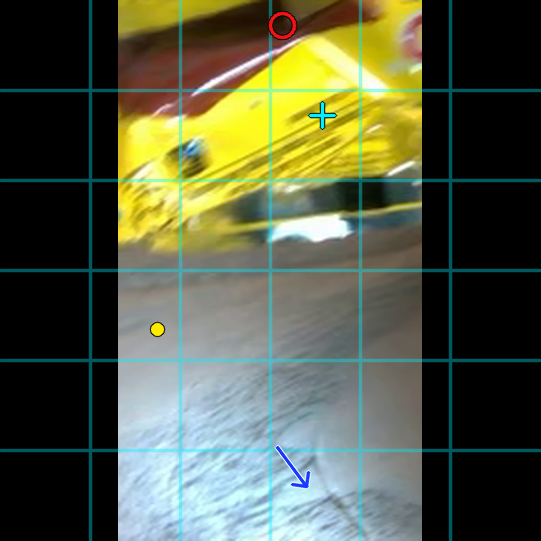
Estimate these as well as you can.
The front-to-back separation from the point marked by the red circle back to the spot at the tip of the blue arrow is 3 cm.
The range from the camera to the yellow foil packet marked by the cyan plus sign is 11 cm.
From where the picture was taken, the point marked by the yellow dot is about 14 cm away.
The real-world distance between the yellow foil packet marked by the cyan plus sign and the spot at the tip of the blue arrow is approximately 8 cm.
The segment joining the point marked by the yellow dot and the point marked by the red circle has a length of 6 cm.
